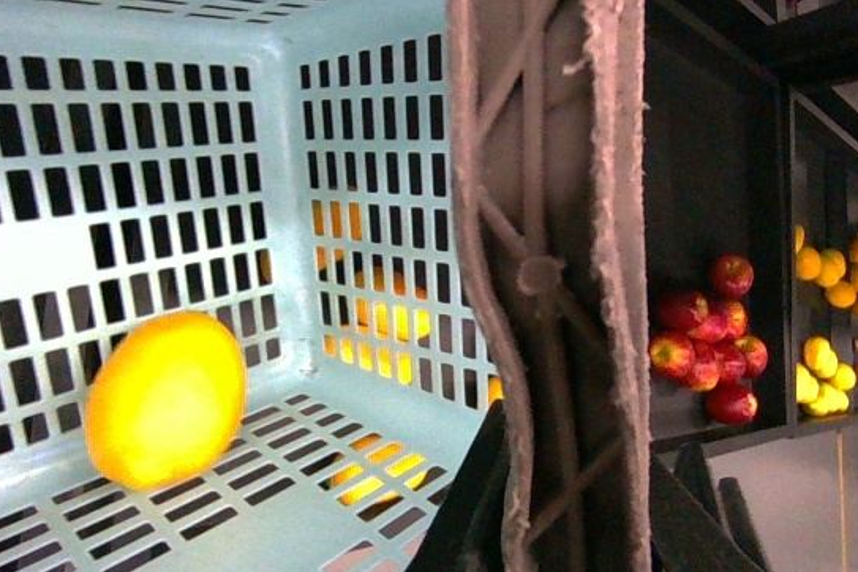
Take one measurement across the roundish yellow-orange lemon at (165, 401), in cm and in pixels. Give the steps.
True span ~ 6.5 cm
Edges: (109, 356), (225, 449)
Span in the image = sqrt((225 - 109)**2 + (449 - 356)**2) = 149 px
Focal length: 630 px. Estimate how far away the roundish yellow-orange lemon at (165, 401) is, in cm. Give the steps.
Depth = focal length * true span / span in the image = 630 * 6.5 / 149 = 27.5 cm
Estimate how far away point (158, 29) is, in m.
0.29
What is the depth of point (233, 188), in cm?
32.5
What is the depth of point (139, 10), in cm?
27.5
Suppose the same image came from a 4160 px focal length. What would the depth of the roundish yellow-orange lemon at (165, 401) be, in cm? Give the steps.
Depth = focal length * true span / span in the image = 4160 * 6.5 / 149 = 181.5 cm
